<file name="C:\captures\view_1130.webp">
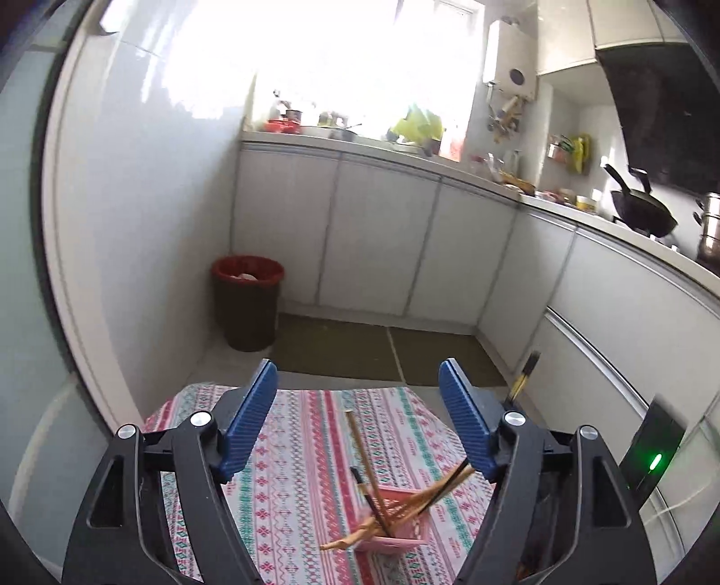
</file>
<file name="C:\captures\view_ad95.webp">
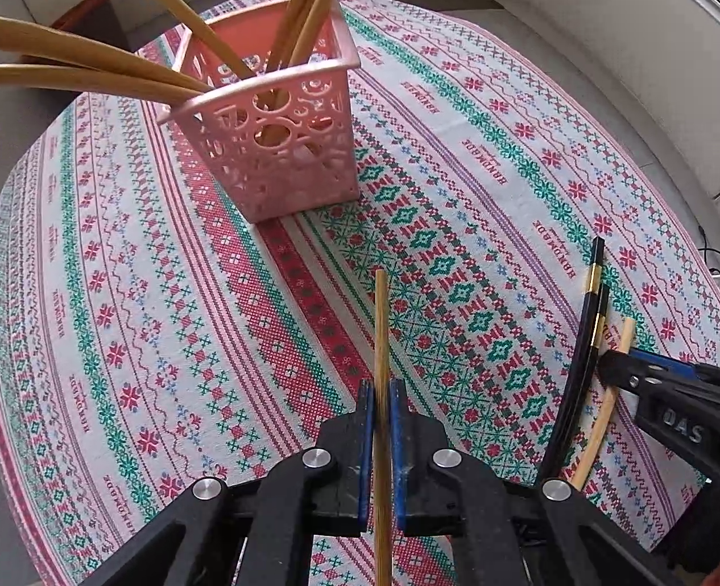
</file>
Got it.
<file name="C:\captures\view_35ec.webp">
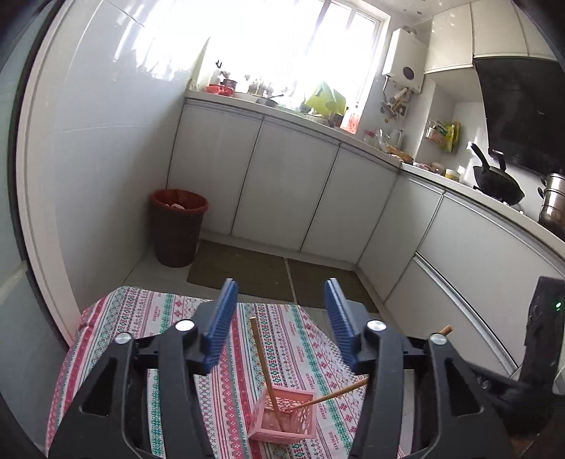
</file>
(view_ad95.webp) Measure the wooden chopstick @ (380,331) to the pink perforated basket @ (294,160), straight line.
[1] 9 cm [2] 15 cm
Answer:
1
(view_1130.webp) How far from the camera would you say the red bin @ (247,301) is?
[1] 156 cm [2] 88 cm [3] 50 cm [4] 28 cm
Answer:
2
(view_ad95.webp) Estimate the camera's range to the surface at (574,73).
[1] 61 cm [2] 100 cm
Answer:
1
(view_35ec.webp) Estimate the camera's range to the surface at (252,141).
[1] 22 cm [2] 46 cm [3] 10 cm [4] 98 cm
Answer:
4
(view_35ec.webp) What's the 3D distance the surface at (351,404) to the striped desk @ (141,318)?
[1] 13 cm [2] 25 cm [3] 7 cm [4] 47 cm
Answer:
4
